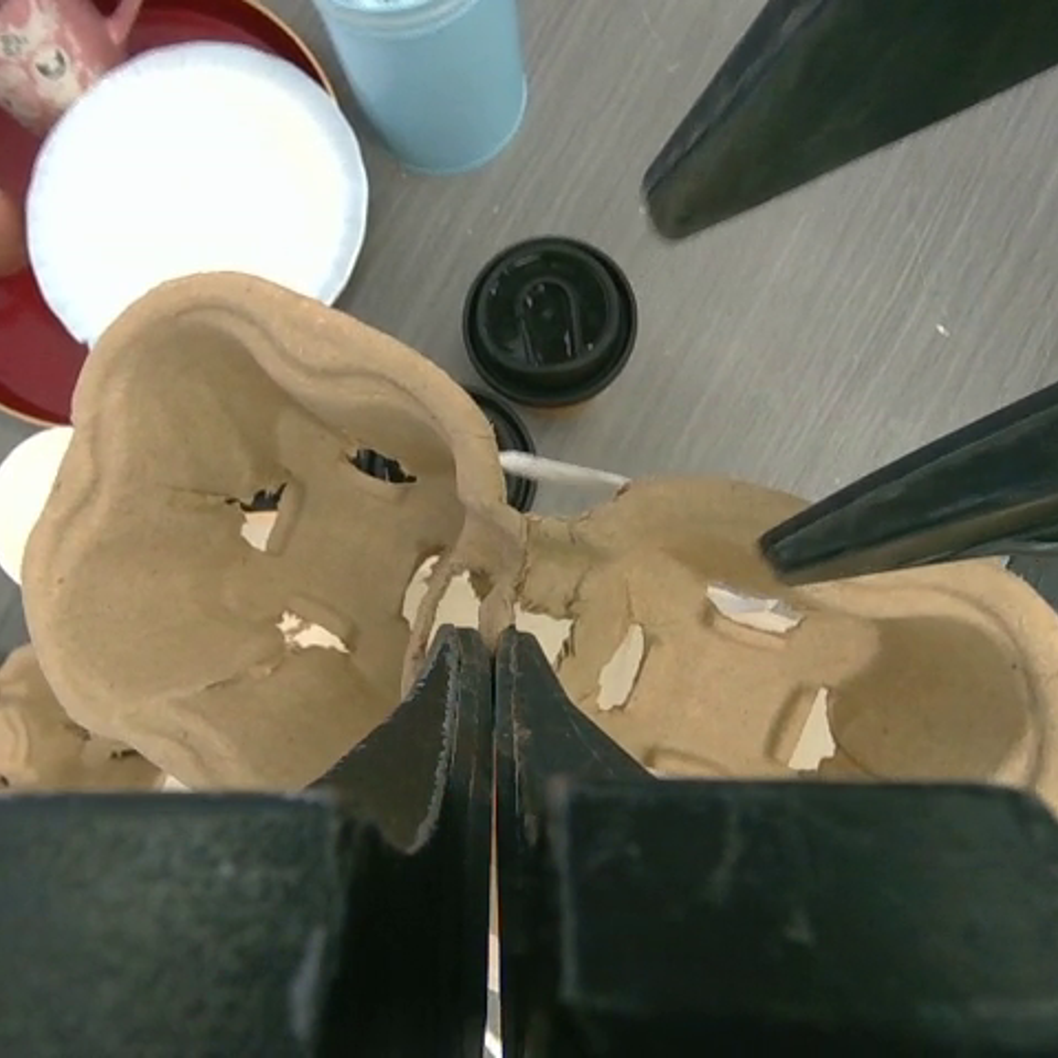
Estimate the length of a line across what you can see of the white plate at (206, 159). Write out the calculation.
Real size ≈ 20.4 cm
Edges: (28, 211), (360, 156)
Size in the image = √((360 - 28)² + (211 - 156)²) = 337 px
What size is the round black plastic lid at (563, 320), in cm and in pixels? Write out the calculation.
Real size ≈ 8.6 cm
Edges: (466, 331), (635, 312)
Size in the image = √((635 - 466)² + (331 - 312)²) = 170 px
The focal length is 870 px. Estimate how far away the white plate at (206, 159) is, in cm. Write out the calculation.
Distance from the camera = focal length · real size / size in the image = 870 · 20.4 / 337 = 52.7 cm
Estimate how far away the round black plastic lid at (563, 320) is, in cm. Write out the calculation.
Distance from the camera = focal length · real size / size in the image = 870 · 8.6 / 170 = 44.0 cm
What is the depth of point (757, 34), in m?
0.109
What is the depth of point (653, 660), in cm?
18.9
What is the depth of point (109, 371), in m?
0.178
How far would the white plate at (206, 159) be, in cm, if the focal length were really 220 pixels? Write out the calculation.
Distance from the camera = focal length · real size / size in the image = 220 · 20.4 / 337 = 13.3 cm
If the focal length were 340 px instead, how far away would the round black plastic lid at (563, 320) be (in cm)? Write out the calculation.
Distance from the camera = focal length · real size / size in the image = 340 · 8.6 / 170 = 17.2 cm
